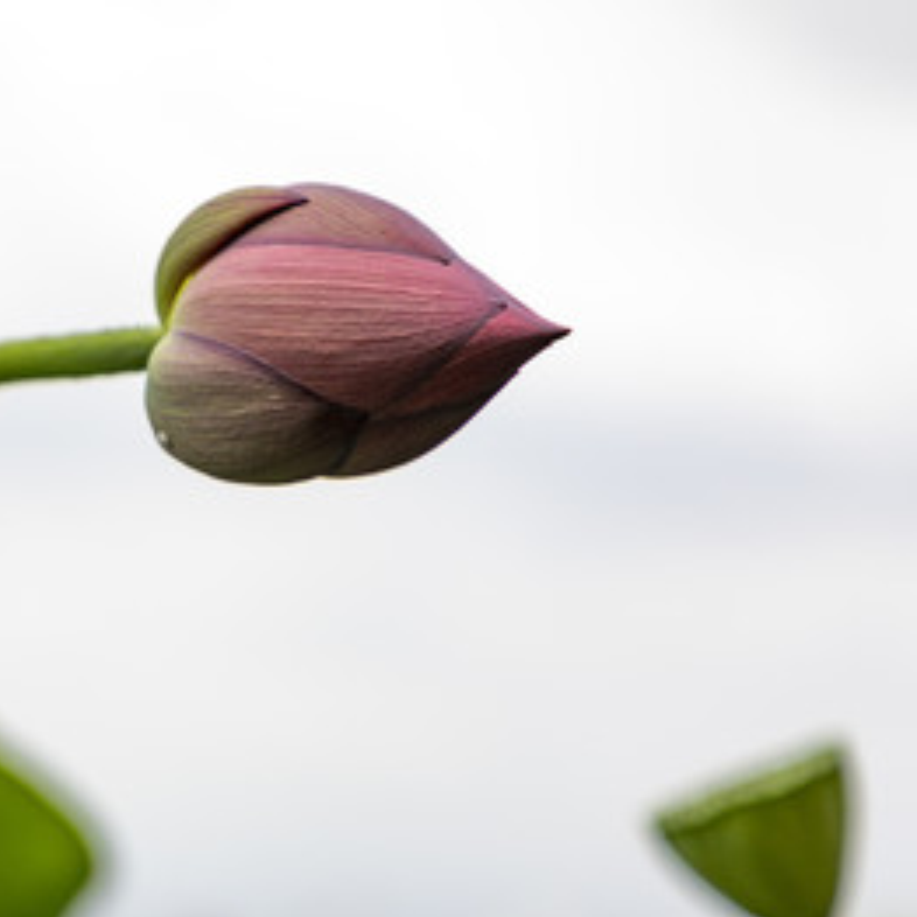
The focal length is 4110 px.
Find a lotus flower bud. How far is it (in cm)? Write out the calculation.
Location: (323, 337)
Endpoints: (159, 341), (565, 330)
Size in the image = √((565 − 159)² + (341 − 330)²) = 406 px
Physical size ≈ 9.8 cm
Depth = focal length × physical size ÷ size in the image = 4110 × 9.8 ÷ 406 = 99.2 cm
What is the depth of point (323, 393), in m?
0.989
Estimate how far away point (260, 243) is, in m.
0.995
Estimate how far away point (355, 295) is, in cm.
98.0
